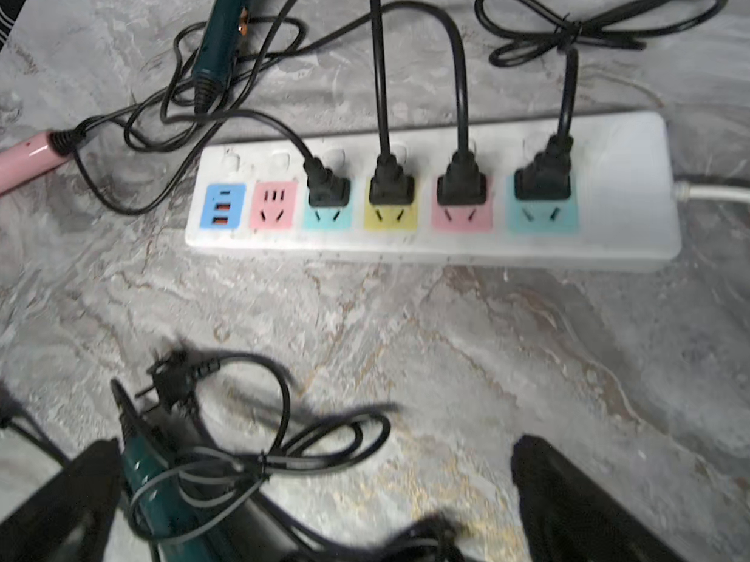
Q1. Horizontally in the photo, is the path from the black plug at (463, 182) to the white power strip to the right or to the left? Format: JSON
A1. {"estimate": "left"}

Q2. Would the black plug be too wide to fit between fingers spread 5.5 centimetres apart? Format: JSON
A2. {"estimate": false}

